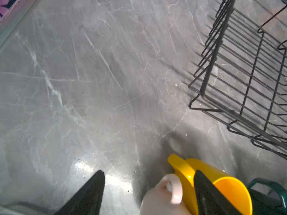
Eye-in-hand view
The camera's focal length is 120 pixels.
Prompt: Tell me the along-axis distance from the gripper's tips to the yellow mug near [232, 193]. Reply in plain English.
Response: The yellow mug near [232, 193]: 2.0 inches.

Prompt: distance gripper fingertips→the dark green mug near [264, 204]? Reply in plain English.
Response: It's 9.7 inches.

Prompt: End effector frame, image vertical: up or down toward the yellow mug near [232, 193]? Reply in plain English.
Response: It's down.

